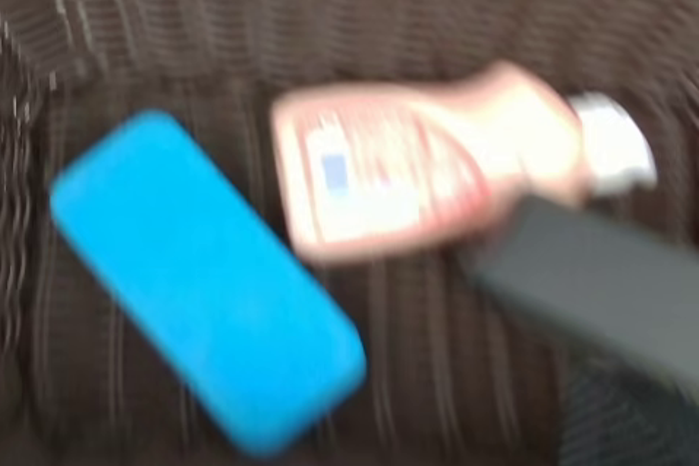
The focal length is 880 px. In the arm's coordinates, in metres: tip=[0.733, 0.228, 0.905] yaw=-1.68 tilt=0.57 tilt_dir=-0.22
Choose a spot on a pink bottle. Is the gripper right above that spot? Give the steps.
Pink bottle: at (422, 165)
Where the gripper would land: (214, 357)
Error right in the picture ≈ 0.064 m
Error up in the picture ≈ 0.057 m
Picture right, in the arm's axes = (cos(yaw), sin(yaw)) = (cos(-1.68), sin(-1.68)) = (-0.109, -0.994)
Picture up, in the arm's axes = (-sin(yaw), cos(yaw)) = (0.994, -0.109)
Move = error right · picture right + error up · picture up = 0.064 · (-0.109, -0.994) + 0.057 · (0.994, -0.109) = (0.050, -0.070) m
Goal = tip + move = (0.733, 0.228) + (0.050, -0.070) = (0.783, 0.158) m
Distance to move = √(0.050² + (-0.070)²) = 0.086 m
Lined up (within 0.02 m)? 0.086 ≥ 0.02, so no
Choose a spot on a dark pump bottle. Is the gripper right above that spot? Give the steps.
Dark pump bottle: at (597, 276)
Where the gripper would land: (214, 357)
Error right in the picture ≈ 0.097 m
Error up in the picture ≈ 0.022 m
Picture right, in the arm's axes = (cos(yaw), sin(yaw)) = (cos(-1.68), sin(-1.68)) = (-0.109, -0.994)
Picture up, in the arm's axes = (-sin(yaw), cos(yaw)) = (0.994, -0.109)
Move = error right · picture right + error up · picture up = 0.097 · (-0.109, -0.994) + 0.022 · (0.994, -0.109) = (0.011, -0.099) m
Goal = tip + move = (0.733, 0.228) + (0.011, -0.099) = (0.744, 0.129) m
Distance to move = √(0.011² + (-0.099)²) = 0.100 m
Lined up (within 0.02 m)? 0.100 ≥ 0.02, so no
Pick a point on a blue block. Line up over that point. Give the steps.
Blue block: at (205, 282)
Where the gripper would land: (214, 357)
Error right in the picture ≈ -0.003 m
Error up in the picture ≈ 0.023 m
Picture right, in the arm's axes = (cos(yaw), sin(yaw)) = (cos(-1.68), sin(-1.68)) = (-0.109, -0.994)
Picture up, in the arm's axes = (-sin(yaw), cos(yaw)) = (0.994, -0.109)
Move = error right · picture right + error up · picture up = -0.003 · (-0.109, -0.994) + 0.023 · (0.994, -0.109) = (0.023, 0.000) m
Goal = tip + move = (0.733, 0.228) + (0.023, 0.000) = (0.756, 0.228) m
Distance to move = √(0.023² + 0.000²) = 0.023 m
Already lined up (within 0.02 m)? 0.023 ≥ 0.02, so no
